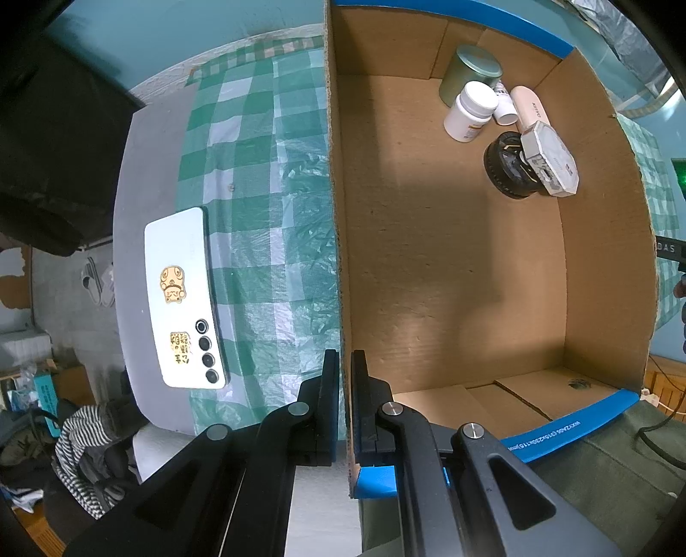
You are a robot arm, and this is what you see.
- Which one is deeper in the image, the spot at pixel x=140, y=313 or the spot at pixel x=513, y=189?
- The spot at pixel x=140, y=313
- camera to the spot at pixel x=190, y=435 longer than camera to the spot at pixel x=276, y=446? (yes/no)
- Yes
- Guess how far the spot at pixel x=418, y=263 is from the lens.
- 19.3 centimetres
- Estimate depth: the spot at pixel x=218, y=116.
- 19.9 centimetres
